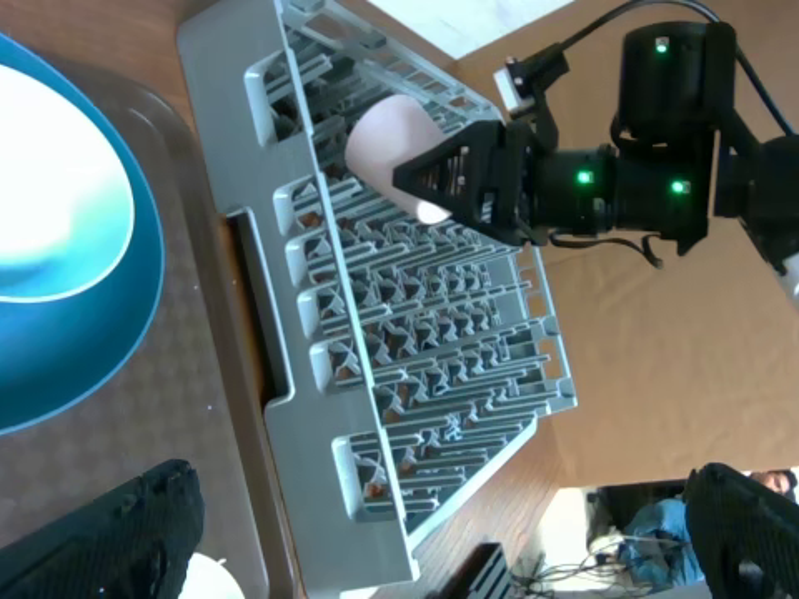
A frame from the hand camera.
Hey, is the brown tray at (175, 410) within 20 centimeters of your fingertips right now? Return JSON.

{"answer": false}

